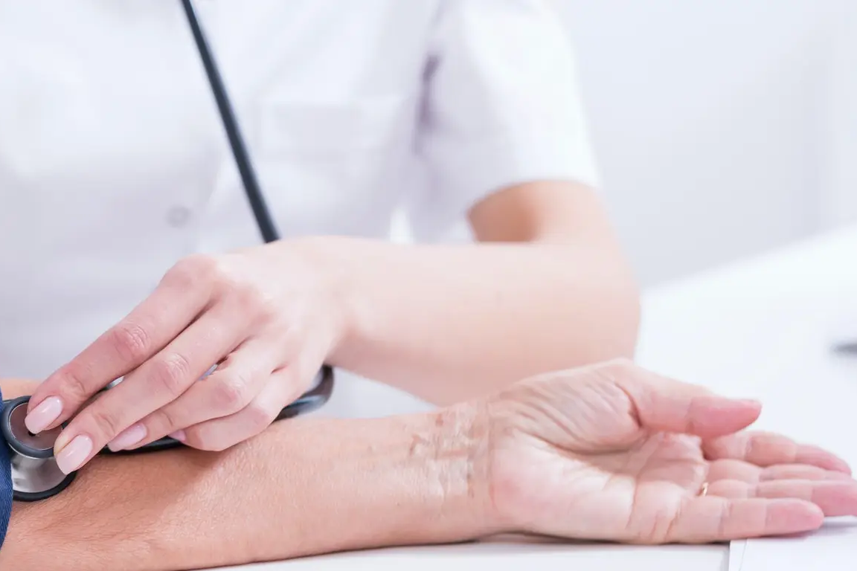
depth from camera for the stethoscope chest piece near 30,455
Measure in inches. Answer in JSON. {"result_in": 26.2}
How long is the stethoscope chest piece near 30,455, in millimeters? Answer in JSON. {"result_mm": 45}
